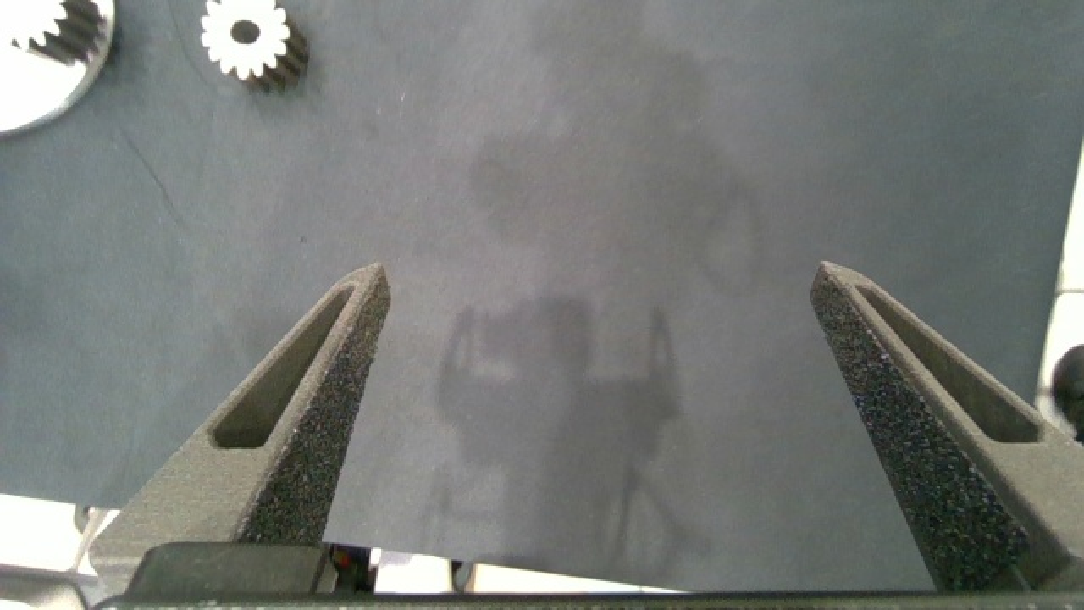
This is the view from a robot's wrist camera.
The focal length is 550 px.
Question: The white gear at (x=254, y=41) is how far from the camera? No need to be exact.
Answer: 28 cm

